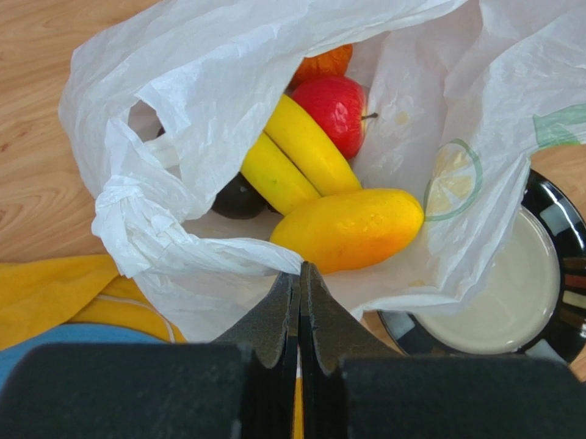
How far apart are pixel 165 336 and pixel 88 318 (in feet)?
0.233

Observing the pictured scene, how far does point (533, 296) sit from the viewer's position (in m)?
0.374

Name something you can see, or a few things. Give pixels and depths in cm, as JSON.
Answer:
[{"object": "red round fruit", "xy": [332, 105], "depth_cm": 34.2}, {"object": "yellow banana", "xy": [301, 155], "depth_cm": 30.8}, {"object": "plastic bag", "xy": [209, 100], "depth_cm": 16.0}, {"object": "black round plate", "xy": [580, 265], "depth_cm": 36.9}, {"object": "mango", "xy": [351, 229], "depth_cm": 26.9}]

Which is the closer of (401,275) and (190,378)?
(190,378)

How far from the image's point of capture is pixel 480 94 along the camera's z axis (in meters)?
0.273

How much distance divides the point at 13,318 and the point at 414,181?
36.3 centimetres

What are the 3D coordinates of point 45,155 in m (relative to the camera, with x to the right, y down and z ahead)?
(-0.247, -0.064, 0.399)

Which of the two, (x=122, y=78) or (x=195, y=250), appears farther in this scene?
(x=122, y=78)

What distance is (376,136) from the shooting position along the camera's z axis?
1.194ft

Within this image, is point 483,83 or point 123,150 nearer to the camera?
point 123,150

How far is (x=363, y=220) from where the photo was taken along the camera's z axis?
268 millimetres

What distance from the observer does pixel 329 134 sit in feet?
1.135

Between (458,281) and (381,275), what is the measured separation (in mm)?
51

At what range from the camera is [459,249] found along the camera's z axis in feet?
0.867

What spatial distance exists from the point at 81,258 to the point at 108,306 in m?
0.053

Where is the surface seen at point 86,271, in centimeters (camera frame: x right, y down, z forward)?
(-18.8, 4.7, 36.2)

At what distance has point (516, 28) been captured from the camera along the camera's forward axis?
0.267 metres

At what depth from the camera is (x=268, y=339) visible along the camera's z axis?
0.080m
